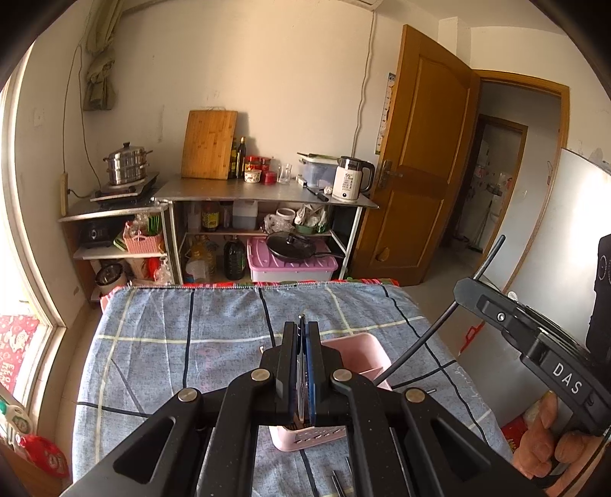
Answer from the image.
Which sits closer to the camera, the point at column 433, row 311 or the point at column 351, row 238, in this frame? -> The point at column 351, row 238.
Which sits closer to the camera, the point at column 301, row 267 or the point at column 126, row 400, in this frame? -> The point at column 126, row 400.
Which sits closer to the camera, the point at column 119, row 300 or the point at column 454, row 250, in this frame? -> The point at column 119, row 300.
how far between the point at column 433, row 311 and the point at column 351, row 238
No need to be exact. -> Roughly 101 cm.
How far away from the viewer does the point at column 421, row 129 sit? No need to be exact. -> That's 114 cm.
